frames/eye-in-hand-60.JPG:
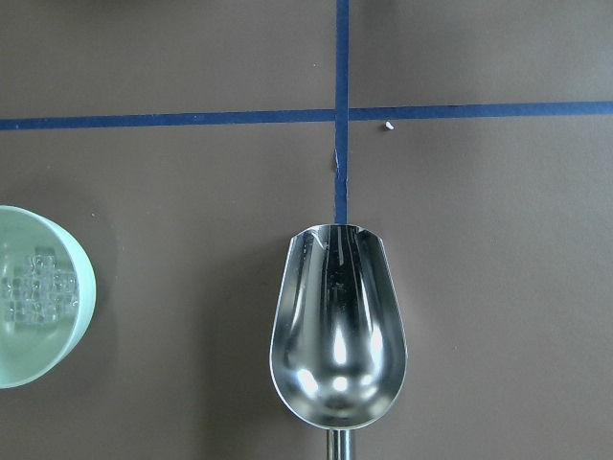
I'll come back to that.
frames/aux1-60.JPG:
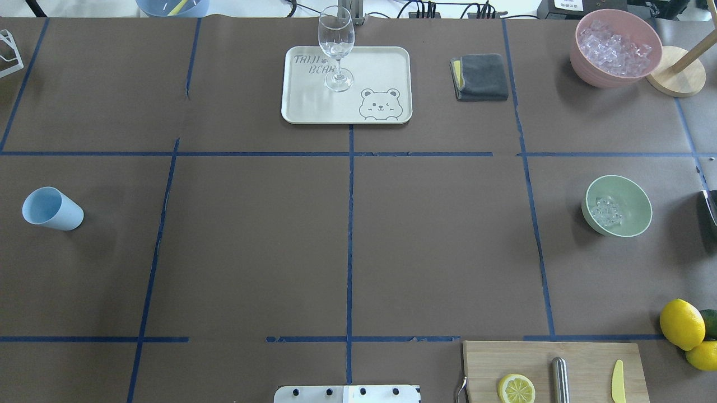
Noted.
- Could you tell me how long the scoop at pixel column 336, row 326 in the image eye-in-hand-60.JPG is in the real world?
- Approx. 15 cm.
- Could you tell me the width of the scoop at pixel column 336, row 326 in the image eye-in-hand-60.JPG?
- Approx. 10 cm.
